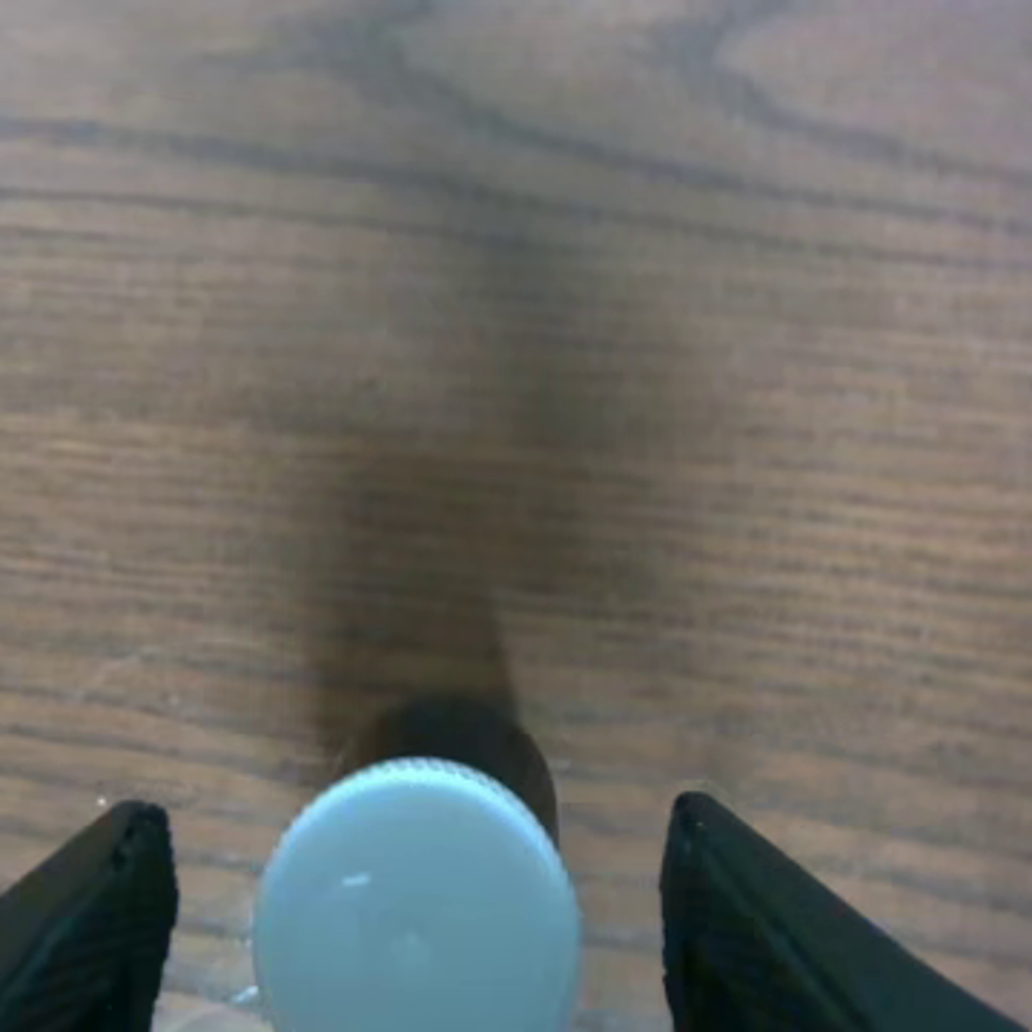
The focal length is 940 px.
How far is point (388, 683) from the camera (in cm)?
19.8
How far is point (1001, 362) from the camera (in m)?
0.210
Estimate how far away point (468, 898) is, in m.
0.078
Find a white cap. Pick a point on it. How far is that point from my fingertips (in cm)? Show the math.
Where the fingertips would meet: at (385, 847), depth ≈ 9.5 cm
White cap: at (417, 915), depth ≈ 7.8 cm
Forward = object depth - fingertip depth = 7.8 - 9.5 = -1.7 cm
Right of the fingertips ≈ 0.3 cm
Down from the fingertips ≈ 0.0 cm
Total distance = sqrt(forward^2 + right^2 + down^2) = sqrt((-1.7)^2 + 0.3^2 + 0.0^2) = 1.7 cm
